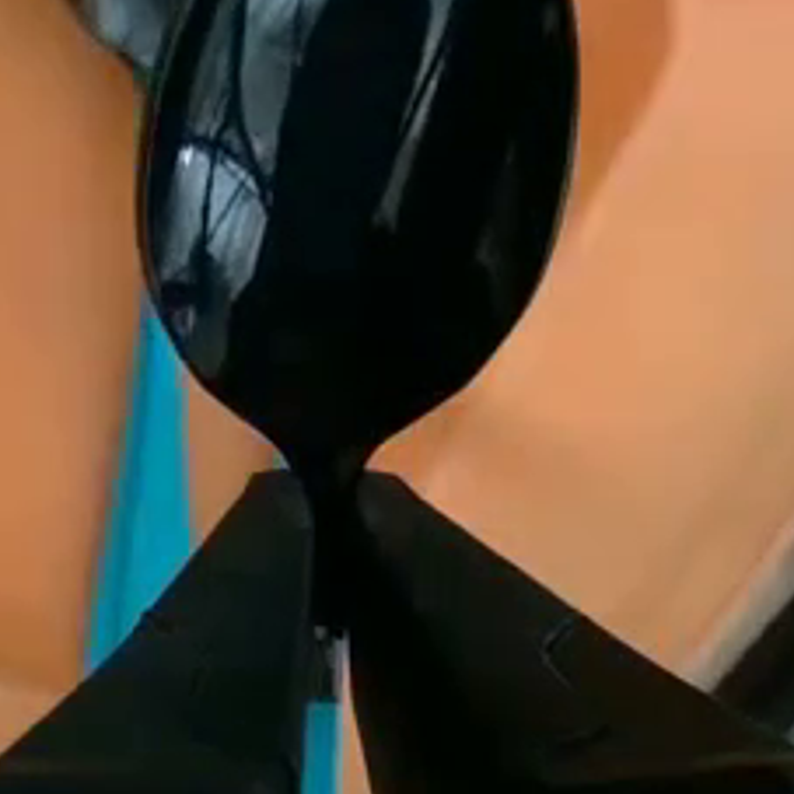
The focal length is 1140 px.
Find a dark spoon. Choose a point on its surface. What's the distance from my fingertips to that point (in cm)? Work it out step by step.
Where the fingertips would meet: pixel (349, 530), depth: about 10.9 cm
Dark spoon: pixel (358, 117), depth: about 8.4 cm
Ahead = object depth - fingertip depth = 8.4 - 10.9 = -2.5 cm
Right of the fingertips: about -0.2 cm
Down from the fingertips: about -3.5 cm
Distance = sqrt(ahead^2 + right^2 + down^2) = sqrt((-2.5)^2 + (-0.2)^2 + (-3.5)^2) = 4.3 cm
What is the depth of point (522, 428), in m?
0.219
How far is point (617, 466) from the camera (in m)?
0.229
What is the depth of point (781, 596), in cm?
25.4
